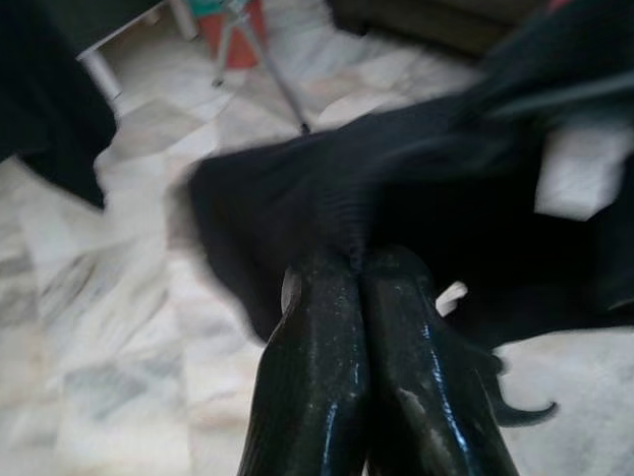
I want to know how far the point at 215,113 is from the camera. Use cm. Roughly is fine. 121
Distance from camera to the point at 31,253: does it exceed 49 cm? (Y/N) Y.
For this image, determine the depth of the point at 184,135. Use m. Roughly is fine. 1.17
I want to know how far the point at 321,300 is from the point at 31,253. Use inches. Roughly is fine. 46
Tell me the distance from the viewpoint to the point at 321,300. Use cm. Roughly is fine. 7
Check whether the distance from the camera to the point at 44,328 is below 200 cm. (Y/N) Y.
